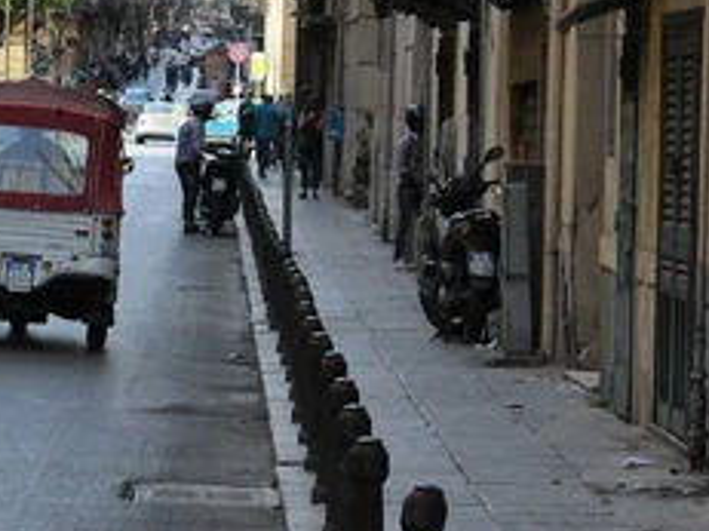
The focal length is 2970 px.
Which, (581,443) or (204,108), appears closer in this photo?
(581,443)

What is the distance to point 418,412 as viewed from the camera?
60.1 ft

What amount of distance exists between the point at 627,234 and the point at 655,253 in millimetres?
772

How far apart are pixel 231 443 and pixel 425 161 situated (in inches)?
686

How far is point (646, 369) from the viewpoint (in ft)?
57.8

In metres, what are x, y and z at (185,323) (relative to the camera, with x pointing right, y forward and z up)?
(-1.52, 26.86, -0.53)

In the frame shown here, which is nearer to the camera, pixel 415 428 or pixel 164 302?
pixel 415 428

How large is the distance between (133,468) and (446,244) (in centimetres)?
835

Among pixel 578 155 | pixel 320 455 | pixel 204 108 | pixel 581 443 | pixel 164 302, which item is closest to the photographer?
pixel 320 455

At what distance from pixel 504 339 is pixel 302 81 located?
5052 centimetres

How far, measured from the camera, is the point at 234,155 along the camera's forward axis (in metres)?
44.6

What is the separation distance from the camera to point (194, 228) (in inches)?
1744

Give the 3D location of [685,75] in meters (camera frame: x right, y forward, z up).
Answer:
(1.86, 16.82, 1.07)

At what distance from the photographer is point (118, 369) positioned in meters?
21.8

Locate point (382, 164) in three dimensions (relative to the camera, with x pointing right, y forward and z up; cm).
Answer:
(40, 4341, 148)

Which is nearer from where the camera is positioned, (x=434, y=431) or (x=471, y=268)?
(x=434, y=431)

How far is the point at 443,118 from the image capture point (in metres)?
34.7

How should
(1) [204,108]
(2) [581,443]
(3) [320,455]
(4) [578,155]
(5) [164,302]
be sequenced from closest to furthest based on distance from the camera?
(3) [320,455] → (2) [581,443] → (4) [578,155] → (5) [164,302] → (1) [204,108]

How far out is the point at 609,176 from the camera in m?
20.0

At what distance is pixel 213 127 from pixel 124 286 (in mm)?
36954

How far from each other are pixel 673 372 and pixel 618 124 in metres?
2.71

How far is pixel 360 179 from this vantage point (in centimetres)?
5135

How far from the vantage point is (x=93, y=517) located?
13.8 meters
